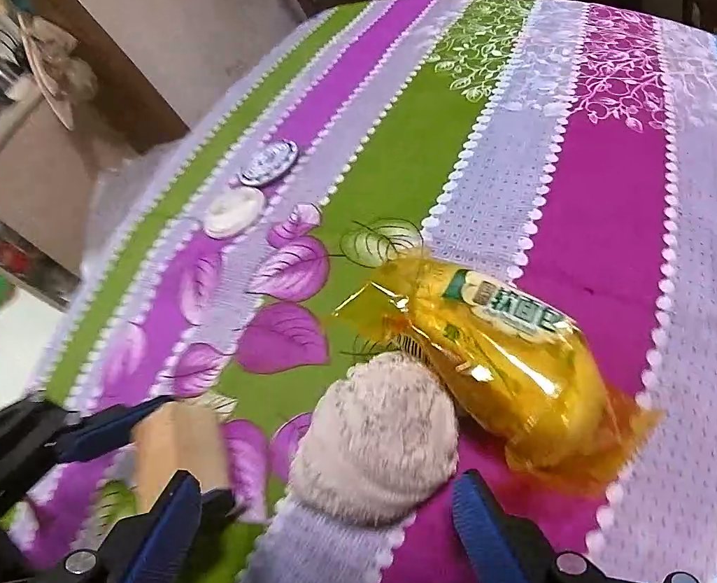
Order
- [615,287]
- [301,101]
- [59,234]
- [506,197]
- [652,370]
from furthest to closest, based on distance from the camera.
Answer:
[59,234]
[301,101]
[506,197]
[615,287]
[652,370]

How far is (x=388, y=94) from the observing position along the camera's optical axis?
305 millimetres

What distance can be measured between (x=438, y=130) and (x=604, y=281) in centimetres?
14.5

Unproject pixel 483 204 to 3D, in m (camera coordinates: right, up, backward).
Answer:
(0.067, 0.048, -0.222)

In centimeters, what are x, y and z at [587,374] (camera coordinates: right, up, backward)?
(7.7, -2.4, -12.7)

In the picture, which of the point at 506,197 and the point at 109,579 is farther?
the point at 506,197

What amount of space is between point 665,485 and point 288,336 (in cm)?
18.9

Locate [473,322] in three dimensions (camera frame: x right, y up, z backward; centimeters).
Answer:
(4.1, -1.0, -15.0)

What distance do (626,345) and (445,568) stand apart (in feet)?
0.391

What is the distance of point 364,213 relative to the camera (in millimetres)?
244

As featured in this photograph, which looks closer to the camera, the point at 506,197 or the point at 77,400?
the point at 506,197

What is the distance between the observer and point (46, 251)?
48.06 inches

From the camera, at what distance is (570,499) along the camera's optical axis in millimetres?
135

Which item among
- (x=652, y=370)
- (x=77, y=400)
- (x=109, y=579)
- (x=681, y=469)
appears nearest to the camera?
(x=109, y=579)

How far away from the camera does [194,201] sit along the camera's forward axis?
316mm

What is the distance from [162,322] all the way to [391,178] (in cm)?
16.9

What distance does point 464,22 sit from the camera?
34.4 cm

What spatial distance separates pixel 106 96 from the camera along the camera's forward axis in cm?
108.7

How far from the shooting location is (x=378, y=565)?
144mm

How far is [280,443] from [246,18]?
1.663 meters

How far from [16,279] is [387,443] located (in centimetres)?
175.5

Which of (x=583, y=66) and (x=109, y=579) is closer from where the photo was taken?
(x=109, y=579)

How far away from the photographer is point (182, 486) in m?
0.097
